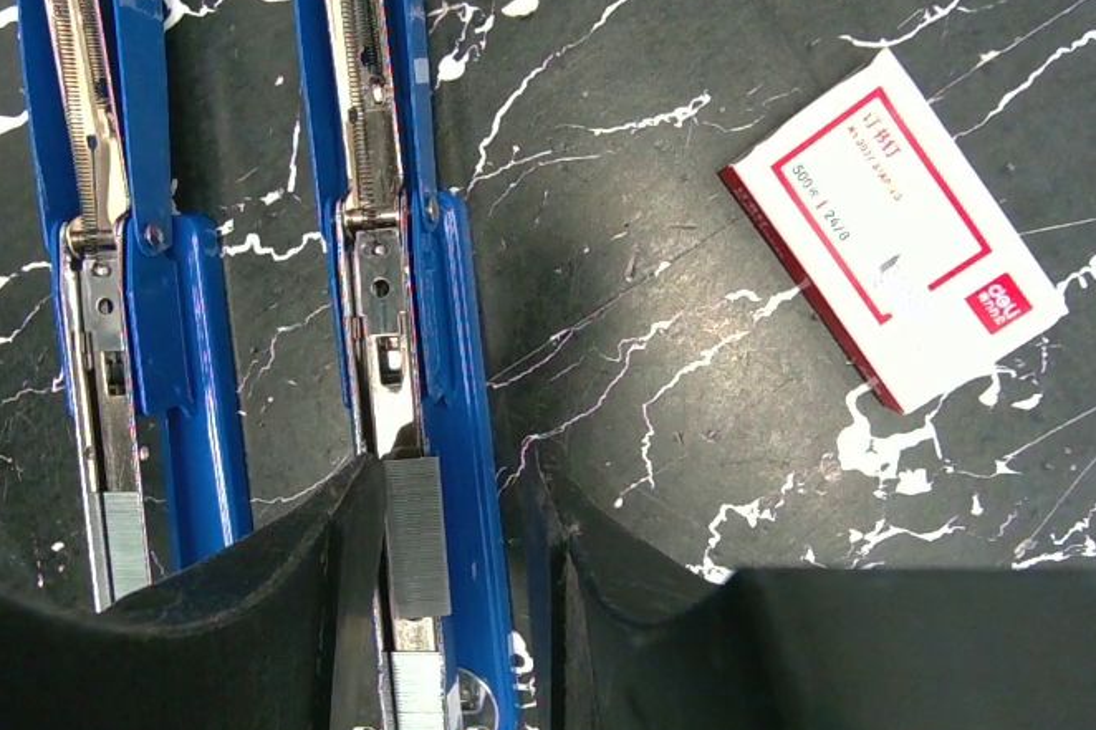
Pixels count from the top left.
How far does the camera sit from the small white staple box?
About 15.2 centimetres from the camera.
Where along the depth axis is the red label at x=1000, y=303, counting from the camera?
It's about 15.1 centimetres away.
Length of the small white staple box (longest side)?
6.9 centimetres end to end.
